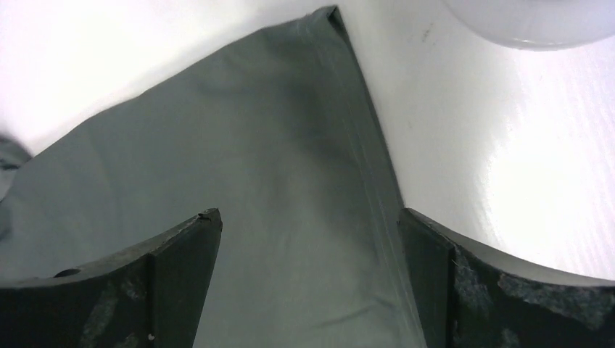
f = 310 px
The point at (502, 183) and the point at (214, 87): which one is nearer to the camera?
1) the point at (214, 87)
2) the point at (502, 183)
2
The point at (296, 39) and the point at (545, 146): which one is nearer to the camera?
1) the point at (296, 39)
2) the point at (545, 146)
2
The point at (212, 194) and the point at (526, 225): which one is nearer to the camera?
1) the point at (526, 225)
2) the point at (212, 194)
1
